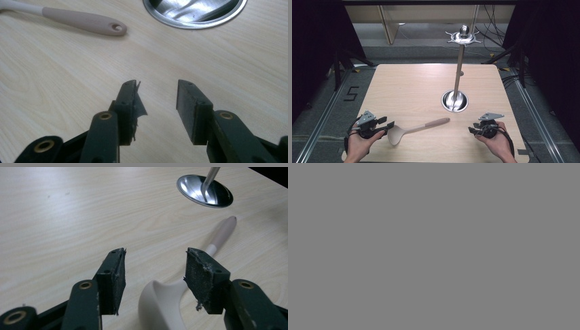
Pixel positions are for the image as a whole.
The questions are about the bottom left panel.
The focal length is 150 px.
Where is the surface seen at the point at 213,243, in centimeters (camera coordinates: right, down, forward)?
(12.3, -0.8, 26.1)

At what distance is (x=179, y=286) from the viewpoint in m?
0.199

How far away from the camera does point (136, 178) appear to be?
383mm

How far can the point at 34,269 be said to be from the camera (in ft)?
0.617

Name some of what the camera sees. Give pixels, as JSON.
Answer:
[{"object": "ladle bowl", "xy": [154, 302]}]

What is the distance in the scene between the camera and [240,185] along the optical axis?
46.2cm

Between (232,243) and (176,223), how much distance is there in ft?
0.375

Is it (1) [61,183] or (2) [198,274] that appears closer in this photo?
(2) [198,274]

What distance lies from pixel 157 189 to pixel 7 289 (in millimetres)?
336

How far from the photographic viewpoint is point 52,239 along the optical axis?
0.222 meters

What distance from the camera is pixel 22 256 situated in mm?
196

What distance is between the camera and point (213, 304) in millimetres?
74

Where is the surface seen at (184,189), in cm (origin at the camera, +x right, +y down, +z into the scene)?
(10.1, -14.8, 37.0)

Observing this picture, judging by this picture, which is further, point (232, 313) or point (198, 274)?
point (198, 274)

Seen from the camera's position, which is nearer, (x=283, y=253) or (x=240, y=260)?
(x=240, y=260)

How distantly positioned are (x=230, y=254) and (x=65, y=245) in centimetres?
27.6

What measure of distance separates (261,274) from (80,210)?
0.335 m

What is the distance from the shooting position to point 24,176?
0.313 meters
